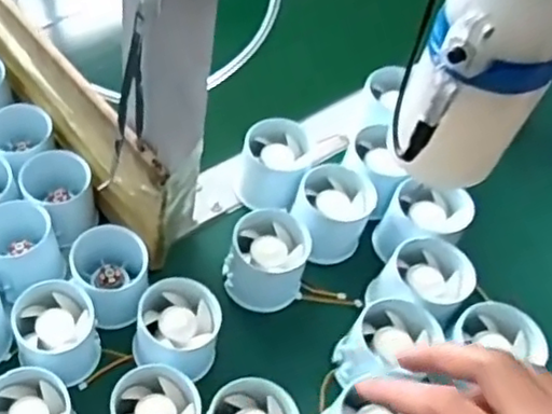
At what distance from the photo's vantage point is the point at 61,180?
49.4 cm

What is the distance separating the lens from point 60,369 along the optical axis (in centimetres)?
41.7

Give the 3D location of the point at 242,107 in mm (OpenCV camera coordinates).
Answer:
(-53, -138, 974)

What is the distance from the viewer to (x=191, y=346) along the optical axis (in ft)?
1.371

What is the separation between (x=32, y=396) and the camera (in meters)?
0.382

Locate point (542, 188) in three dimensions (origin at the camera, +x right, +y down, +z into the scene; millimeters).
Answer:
(231, -14, 685)

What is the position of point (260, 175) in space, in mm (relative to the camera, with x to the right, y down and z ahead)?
(-14, -23, 518)

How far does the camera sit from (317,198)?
1.675ft

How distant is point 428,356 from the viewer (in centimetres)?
35.3

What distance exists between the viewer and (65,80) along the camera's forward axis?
0.465 meters

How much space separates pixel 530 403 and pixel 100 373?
0.836 ft

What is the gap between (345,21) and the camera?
89.3 cm

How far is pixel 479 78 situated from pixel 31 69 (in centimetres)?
33.0

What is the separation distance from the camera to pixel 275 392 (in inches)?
15.81
